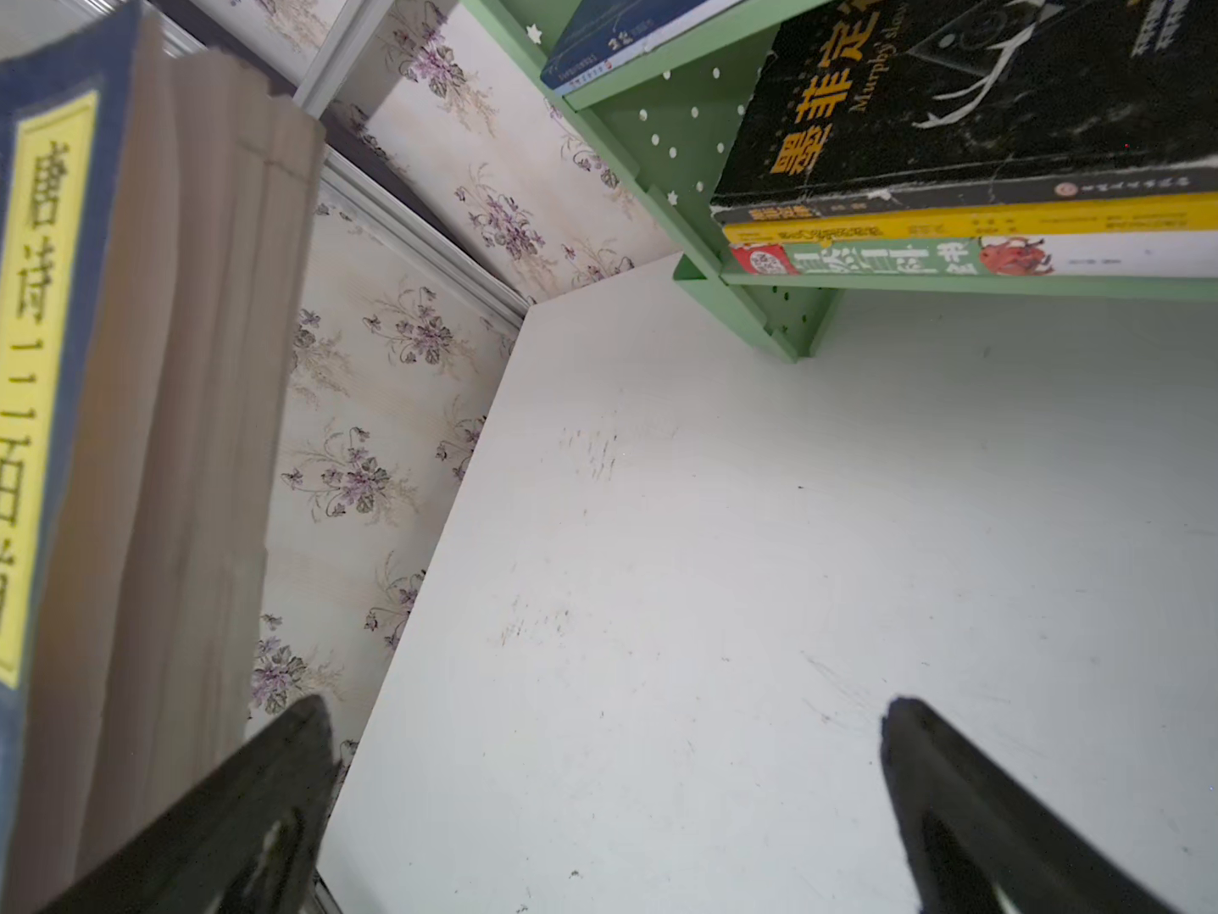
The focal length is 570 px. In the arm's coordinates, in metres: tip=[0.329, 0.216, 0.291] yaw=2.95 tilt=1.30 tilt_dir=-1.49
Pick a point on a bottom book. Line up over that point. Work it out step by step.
Bottom book: at (966, 259)
Going straight down, the gripper lands at: (1035, 855)
Gap right in the picture ≈ 0.087 m, ignoring height (the point only appears left of the landing spot because of the viewpoint)
Gap up in the picture ≈ 0.176 m
Picture right, in the arm's axes = (cos(yaw), sin(yaw)) = (cos(2.95), sin(2.95)) = (-0.982, 0.190)
Picture up, in the arm's axes = (-sin(yaw), cos(yaw)) = (-0.190, -0.982)
Move = gap right * picture right + gap up * picture up = 0.087 * (-0.982, 0.190) + 0.176 * (-0.190, -0.982) = (-0.119, -0.156) m
Target = tip + move = (0.329, 0.216) + (-0.119, -0.156) = (0.210, 0.060) m
Distance to move = sqrt((-0.119)^2 + (-0.156)^2) = 0.196 m
Lined up already (within 0.02 m)? 0.196 >= 0.02, so no
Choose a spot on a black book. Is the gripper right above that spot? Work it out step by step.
Black book: at (1074, 60)
Going straight down, the gripper lands at: (1035, 855)
Gap right in the picture ≈ 0.142 m
Gap up in the picture ≈ 0.192 m
Picture right, in the arm's axes = (cos(yaw), sin(yaw)) = (cos(2.95), sin(2.95)) = (-0.982, 0.190)
Picture up, in the arm's axes = (-sin(yaw), cos(yaw)) = (-0.190, -0.982)
Move = gap right * picture right + gap up * picture up = 0.142 * (-0.982, 0.190) + 0.192 * (-0.190, -0.982) = (-0.176, -0.162) m
Target = tip + move = (0.329, 0.216) + (-0.176, -0.162) = (0.153, 0.054) m
Distance to move = sqrt((-0.176)^2 + (-0.162)^2) = 0.239 m
Lined up (within 0.02 m)? 0.239 >= 0.02, so no
